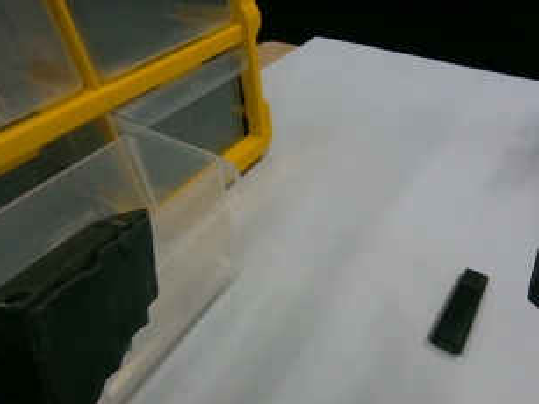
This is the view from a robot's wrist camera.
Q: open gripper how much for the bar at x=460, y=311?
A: 1.8 centimeters
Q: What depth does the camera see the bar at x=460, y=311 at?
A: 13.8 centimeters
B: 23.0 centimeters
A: B: 23.0 centimeters
